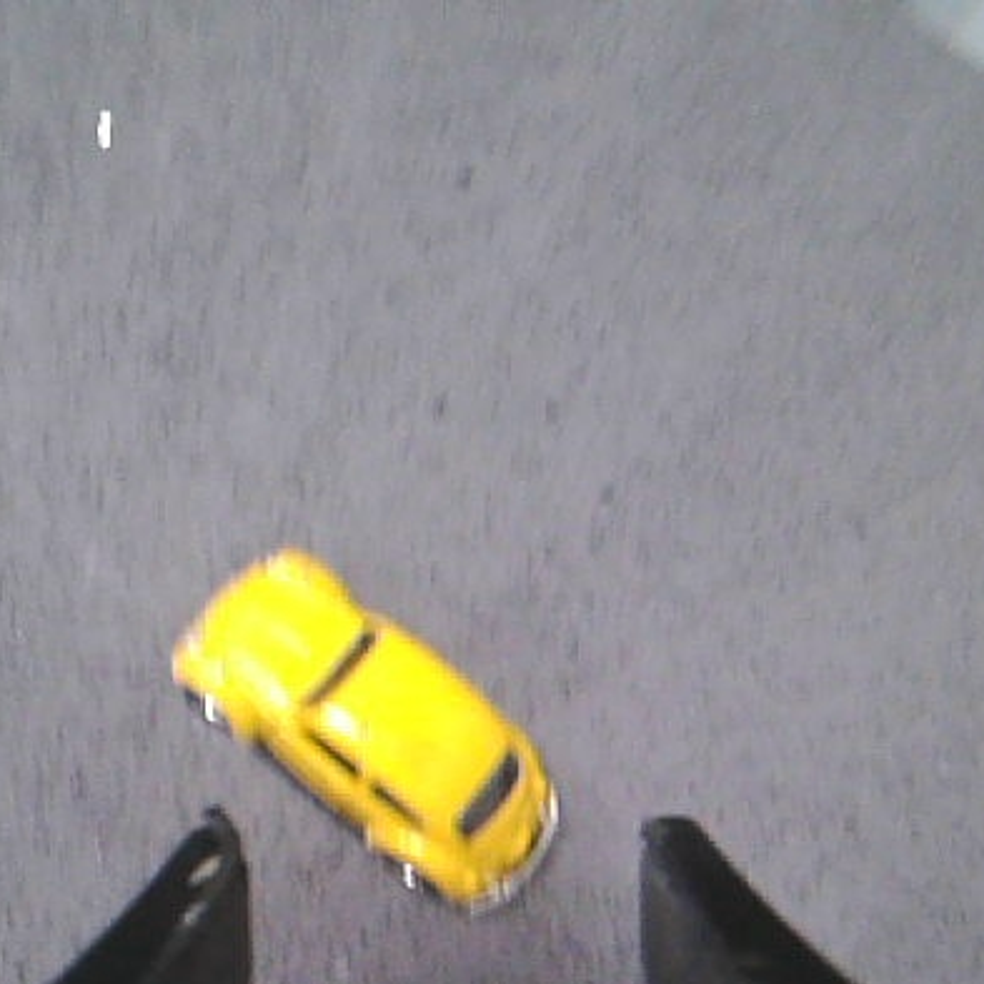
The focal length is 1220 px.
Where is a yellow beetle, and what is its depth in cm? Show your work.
Position in the image: (311, 677)
Edge pixels: (214, 596), (537, 865)
Span in the image = √((537 - 214)² + (865 - 596)²) = 420 px
Physical span ≈ 11.1 cm
Depth = focal length · physical span / span in the image = 1220 · 11.1 / 420 = 32.2 cm
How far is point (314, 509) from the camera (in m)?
0.35
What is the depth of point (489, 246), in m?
0.41
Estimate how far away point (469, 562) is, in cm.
36.4
